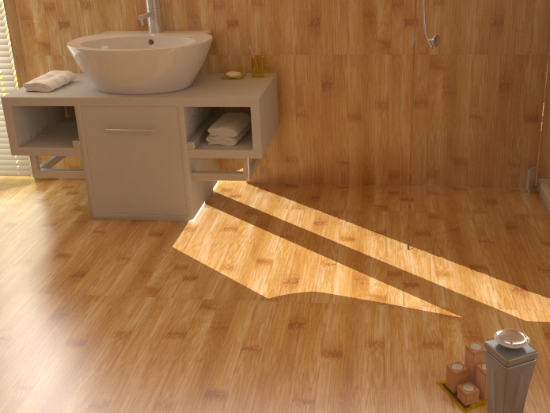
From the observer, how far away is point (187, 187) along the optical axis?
3133 mm

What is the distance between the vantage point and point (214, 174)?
3120mm

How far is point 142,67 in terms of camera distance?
2.95m

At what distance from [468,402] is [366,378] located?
30cm

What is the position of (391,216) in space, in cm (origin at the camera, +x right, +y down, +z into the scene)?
(53, 4, 316)

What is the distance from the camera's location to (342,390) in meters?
2.03

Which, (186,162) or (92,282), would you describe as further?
(186,162)

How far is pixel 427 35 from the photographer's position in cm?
250

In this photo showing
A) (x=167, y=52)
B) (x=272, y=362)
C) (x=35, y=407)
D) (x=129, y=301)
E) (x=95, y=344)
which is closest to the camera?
(x=35, y=407)

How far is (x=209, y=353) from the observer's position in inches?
88.1

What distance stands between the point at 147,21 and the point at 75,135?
64 centimetres

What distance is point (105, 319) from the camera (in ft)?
8.05

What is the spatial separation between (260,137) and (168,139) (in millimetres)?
403

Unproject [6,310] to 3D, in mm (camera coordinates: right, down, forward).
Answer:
(-946, 365, 2548)

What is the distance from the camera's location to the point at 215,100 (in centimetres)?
296

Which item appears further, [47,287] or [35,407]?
[47,287]

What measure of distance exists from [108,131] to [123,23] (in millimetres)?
647

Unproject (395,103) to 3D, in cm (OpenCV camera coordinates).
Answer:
(58, -50, 334)

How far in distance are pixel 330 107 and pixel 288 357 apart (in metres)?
1.55

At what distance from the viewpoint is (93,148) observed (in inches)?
123

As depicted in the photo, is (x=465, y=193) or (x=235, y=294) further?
(x=465, y=193)

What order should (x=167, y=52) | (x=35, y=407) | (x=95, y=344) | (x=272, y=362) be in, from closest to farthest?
(x=35, y=407) → (x=272, y=362) → (x=95, y=344) → (x=167, y=52)

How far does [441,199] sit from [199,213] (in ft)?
3.67
